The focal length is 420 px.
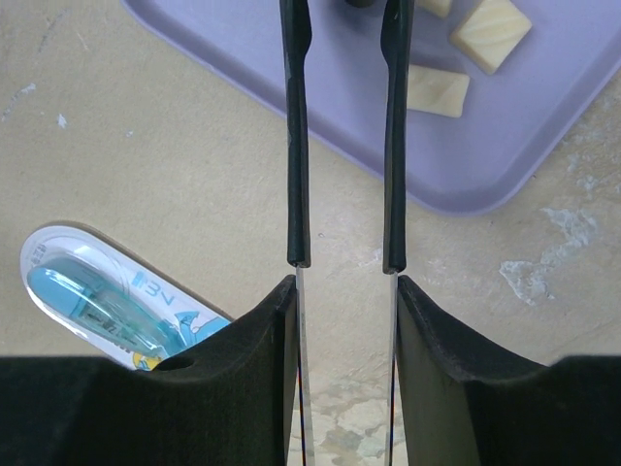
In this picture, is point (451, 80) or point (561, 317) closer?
point (451, 80)

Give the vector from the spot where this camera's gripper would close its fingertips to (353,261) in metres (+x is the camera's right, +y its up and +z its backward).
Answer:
(0.011, 0.001, -0.090)

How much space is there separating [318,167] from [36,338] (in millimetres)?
230

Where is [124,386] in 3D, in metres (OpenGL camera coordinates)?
(-0.017, -0.014, -0.040)

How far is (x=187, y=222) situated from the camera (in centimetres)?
24.8

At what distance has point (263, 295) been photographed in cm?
25.7

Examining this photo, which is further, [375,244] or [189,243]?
[189,243]

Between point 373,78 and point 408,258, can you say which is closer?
point 373,78

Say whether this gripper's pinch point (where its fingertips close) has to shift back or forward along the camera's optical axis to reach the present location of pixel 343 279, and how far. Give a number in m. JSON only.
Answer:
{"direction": "forward", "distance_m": 0.095}

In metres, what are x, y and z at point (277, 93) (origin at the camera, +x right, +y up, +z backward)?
(-0.016, 0.068, -0.210)

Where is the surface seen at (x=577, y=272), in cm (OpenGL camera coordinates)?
(14.7, -2.2, -21.7)

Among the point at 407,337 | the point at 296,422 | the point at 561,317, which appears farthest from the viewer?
the point at 296,422

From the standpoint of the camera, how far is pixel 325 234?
0.24 metres

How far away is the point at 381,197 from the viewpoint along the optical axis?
0.22 meters

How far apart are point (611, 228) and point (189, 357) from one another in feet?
0.73

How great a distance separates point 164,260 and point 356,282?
11.5cm

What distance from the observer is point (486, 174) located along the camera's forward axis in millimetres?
205

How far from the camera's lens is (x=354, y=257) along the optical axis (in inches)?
9.36

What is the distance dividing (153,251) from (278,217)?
81 mm

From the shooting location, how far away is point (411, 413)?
0.10 metres

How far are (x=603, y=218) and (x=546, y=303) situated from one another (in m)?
0.06

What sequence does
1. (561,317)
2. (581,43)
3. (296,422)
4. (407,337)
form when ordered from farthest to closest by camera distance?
(296,422) → (561,317) → (581,43) → (407,337)

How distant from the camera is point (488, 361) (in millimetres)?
71

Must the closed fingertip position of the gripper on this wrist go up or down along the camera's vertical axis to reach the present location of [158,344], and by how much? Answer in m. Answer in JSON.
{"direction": "down", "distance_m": 0.051}

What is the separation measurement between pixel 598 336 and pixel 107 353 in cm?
31.0

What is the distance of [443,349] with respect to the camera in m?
0.08

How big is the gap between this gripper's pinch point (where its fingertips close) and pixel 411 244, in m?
0.09
